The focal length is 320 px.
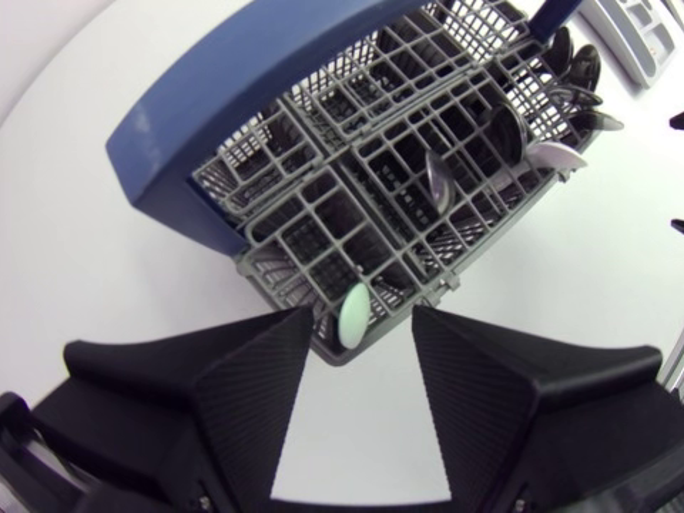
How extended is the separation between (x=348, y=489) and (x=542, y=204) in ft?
1.076

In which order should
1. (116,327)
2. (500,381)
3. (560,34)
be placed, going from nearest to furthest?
(500,381) < (560,34) < (116,327)

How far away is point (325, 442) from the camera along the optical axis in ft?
0.822

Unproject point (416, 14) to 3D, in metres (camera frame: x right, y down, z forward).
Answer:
(0.040, -0.135, 0.140)

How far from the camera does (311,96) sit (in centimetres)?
13.4

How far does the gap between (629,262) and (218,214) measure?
40.5 centimetres

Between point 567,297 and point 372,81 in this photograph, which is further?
point 567,297

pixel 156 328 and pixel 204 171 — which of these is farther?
pixel 156 328

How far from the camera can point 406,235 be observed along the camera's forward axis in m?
0.139

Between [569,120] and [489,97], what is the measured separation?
0.169 feet

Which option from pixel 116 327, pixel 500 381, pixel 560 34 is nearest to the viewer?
pixel 500 381

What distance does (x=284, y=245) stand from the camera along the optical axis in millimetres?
129

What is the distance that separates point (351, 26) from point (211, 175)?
0.362 feet

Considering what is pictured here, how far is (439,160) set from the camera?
115 millimetres

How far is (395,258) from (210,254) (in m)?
0.176

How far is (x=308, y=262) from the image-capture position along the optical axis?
13.3 cm

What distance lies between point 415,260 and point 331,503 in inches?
10.68

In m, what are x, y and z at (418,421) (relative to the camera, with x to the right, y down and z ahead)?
(0.064, 0.146, 0.253)

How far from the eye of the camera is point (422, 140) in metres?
0.134

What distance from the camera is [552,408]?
0.125 ft

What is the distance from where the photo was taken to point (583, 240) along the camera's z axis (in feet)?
0.855

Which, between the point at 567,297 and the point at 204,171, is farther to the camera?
the point at 567,297

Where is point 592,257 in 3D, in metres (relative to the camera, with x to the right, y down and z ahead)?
(0.257, 0.006, 0.261)
